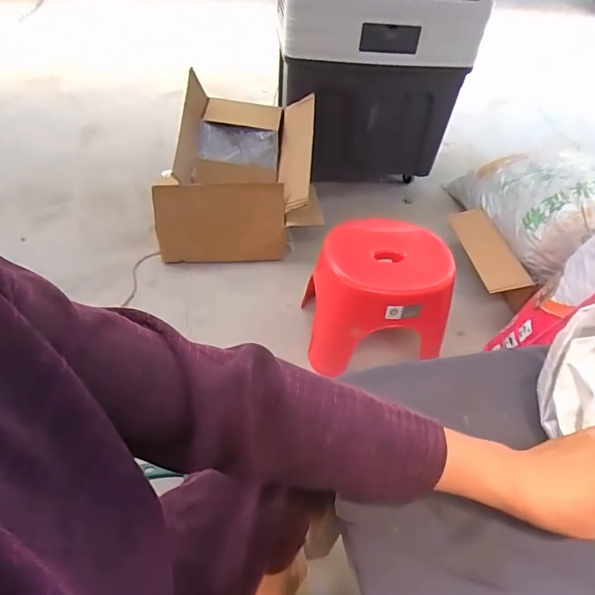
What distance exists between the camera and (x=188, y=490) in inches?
19.76

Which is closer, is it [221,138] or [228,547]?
[228,547]

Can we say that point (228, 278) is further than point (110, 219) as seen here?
No

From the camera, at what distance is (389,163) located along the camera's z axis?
1609 millimetres

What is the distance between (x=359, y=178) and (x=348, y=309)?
83.0 cm

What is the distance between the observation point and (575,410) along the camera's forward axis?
41.9 centimetres

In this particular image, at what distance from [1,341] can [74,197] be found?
5.873 feet

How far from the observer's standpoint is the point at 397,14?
1274 mm

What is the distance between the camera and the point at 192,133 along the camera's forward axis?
1.284 meters

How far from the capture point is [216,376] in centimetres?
30.7

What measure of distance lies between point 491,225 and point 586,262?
0.519m

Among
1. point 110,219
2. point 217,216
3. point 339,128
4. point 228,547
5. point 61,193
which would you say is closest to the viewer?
point 228,547

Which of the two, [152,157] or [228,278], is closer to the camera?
[228,278]

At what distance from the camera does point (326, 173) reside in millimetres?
1686

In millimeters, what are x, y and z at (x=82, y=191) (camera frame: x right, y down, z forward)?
(-849, -419, 1771)

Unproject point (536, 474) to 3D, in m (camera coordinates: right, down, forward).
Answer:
(0.186, 0.137, 0.349)

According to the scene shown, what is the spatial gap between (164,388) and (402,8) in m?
1.358

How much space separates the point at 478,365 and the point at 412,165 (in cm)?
125.8

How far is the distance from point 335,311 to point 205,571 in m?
0.639

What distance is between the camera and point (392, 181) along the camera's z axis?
1.680m

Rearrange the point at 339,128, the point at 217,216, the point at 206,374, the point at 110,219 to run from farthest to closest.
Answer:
1. the point at 110,219
2. the point at 339,128
3. the point at 217,216
4. the point at 206,374

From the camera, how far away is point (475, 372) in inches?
20.38

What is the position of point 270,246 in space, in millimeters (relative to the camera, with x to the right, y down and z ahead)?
(-83, -155, 1356)
